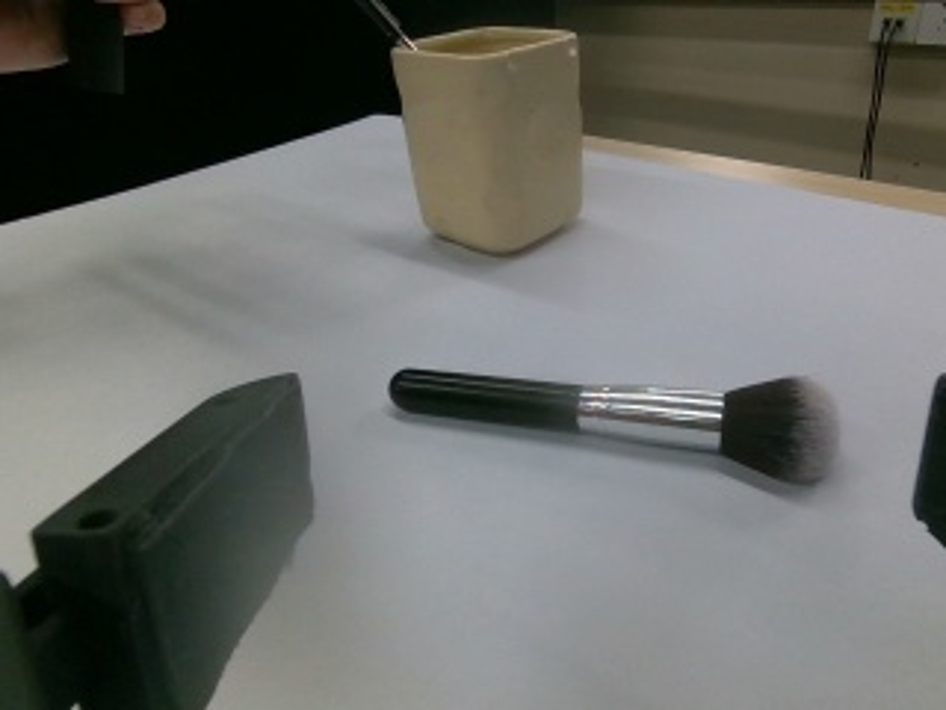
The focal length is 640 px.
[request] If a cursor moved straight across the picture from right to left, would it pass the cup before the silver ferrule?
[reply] No
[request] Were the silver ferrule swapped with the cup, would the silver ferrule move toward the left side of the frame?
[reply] Yes
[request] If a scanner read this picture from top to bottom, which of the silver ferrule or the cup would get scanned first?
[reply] The cup
